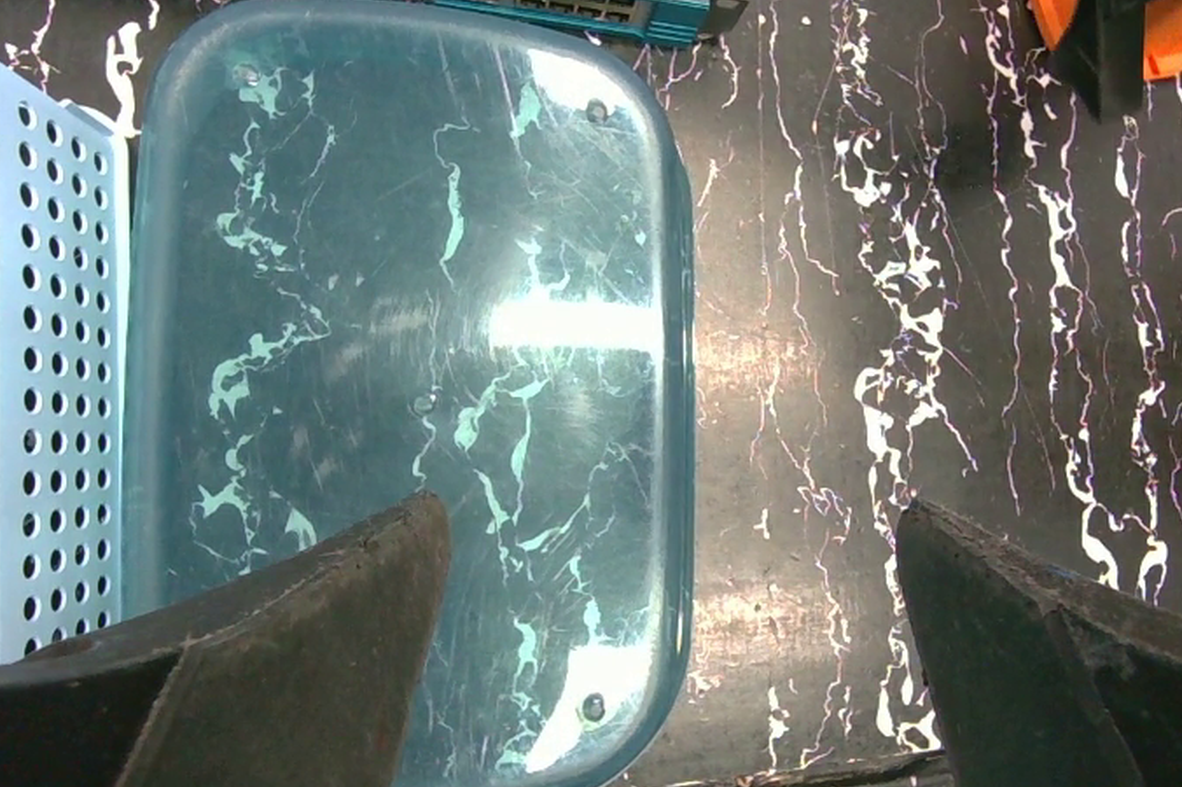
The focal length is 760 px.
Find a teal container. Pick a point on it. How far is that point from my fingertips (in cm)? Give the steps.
Where the fingertips would meet: pixel (670, 512), depth ~ 14.9 cm
Teal container: pixel (410, 292), depth ~ 36.3 cm
Ahead = object depth - fingertip depth = 36.3 - 14.9 = 21.4 cm
Right of the fingertips ~ -12.8 cm
Down from the fingertips ~ -8.0 cm
Straight-line distance = sqrt(ahead**2 + right**2 + down**2) = sqrt(21.4**2 + (-12.8)**2 + (-8.0)**2) = 26.2 cm
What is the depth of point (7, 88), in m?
0.259
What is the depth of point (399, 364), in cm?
36.0
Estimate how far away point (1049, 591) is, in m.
0.095
